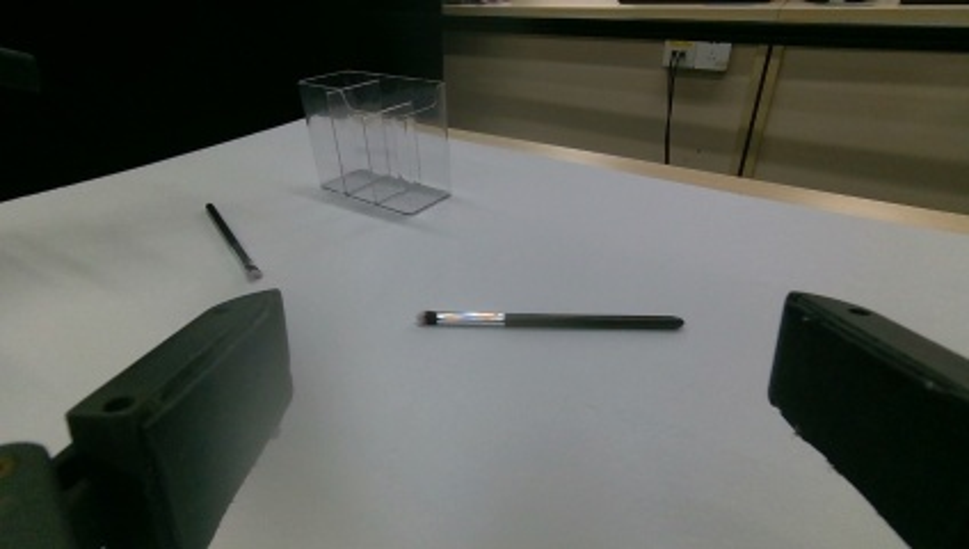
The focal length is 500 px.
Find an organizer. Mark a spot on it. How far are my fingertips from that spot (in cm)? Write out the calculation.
Where the fingertips would meet: at (523, 302), depth ≈ 11.2 cm
Organizer: at (389, 142), depth ≈ 39.6 cm
Ahead = object depth - fingertip depth = 39.6 - 11.2 = 28.4 cm
Right of the fingertips ≈ -8.4 cm
Down from the fingertips ≈ -11.1 cm
Distance = sqrt(ahead^2 + right^2 + down^2) = sqrt(28.4^2 + (-8.4)^2 + (-11.1)^2) = 31.6 cm
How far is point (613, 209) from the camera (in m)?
0.424
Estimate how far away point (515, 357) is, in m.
0.269
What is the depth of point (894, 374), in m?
0.061
